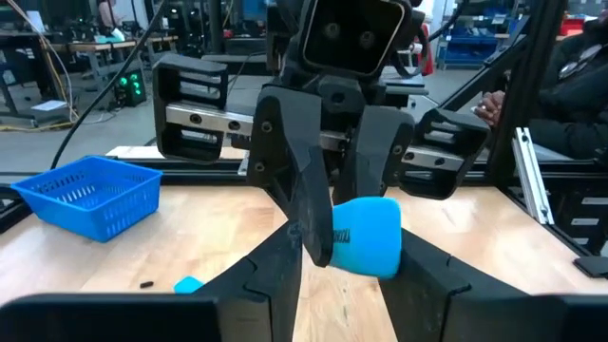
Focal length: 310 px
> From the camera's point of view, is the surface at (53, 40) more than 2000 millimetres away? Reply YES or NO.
YES.
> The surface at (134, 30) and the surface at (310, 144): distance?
5689 millimetres.
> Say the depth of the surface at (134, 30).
4665 millimetres.
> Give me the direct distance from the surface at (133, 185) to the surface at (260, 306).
464 millimetres.
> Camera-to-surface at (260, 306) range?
53 millimetres.
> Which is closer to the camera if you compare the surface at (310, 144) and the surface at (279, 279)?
The surface at (279, 279).
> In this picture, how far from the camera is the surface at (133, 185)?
448 millimetres.
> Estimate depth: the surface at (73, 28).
3662 millimetres.
